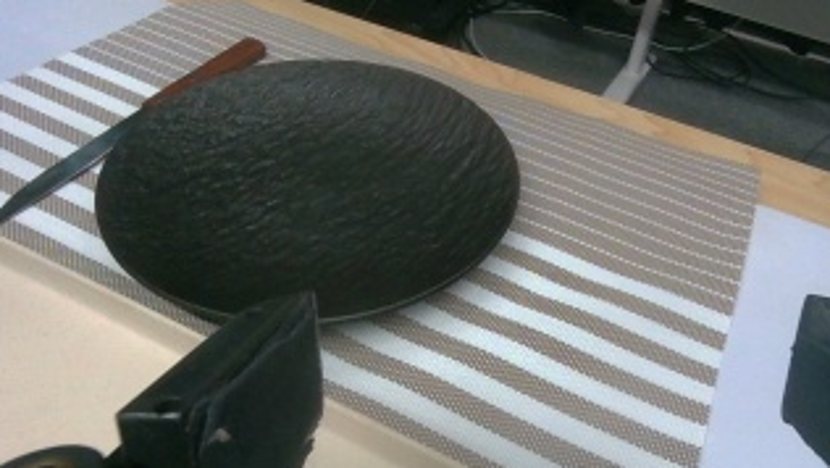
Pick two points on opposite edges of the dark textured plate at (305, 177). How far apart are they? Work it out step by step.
Physical span ≈ 20.3 cm
Edge pixels: (98, 190), (518, 190)
Span in the image = 518 - 98 = 420 px
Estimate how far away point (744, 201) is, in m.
0.353
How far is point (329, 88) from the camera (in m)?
0.352
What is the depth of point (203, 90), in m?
0.330
